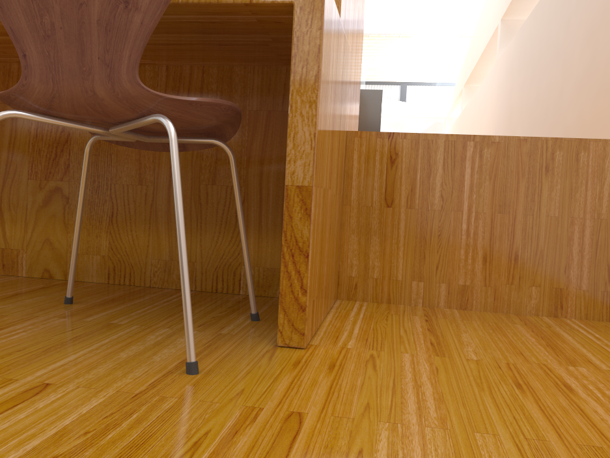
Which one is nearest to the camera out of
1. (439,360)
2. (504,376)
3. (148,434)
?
(148,434)

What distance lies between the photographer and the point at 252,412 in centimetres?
66

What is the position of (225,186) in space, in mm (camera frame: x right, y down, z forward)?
(-196, -106, 1421)

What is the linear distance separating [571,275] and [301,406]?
2.96ft

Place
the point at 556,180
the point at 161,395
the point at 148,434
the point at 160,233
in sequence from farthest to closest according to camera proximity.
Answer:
the point at 160,233 > the point at 556,180 > the point at 161,395 > the point at 148,434

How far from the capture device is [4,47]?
4.34 ft

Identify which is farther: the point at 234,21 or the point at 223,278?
the point at 223,278

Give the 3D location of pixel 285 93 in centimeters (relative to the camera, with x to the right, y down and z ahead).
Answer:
(-5, -32, 139)

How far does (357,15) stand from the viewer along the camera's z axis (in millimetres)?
1852

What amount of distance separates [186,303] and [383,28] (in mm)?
8359

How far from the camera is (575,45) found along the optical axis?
6.73 ft

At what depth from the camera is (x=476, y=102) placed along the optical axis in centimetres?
481

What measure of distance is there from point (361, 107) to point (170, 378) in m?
3.32

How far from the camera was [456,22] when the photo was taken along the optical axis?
8306 millimetres

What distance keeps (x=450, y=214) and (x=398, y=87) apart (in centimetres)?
746

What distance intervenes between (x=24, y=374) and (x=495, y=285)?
102 cm

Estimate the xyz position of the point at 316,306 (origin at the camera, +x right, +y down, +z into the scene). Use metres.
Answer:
(0.02, 0.14, 1.05)

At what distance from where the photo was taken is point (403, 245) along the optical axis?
140cm

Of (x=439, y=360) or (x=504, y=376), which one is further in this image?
(x=439, y=360)

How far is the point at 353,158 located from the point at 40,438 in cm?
100

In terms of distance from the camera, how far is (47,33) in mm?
830

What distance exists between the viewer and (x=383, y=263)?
1408mm

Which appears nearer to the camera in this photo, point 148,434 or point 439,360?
point 148,434
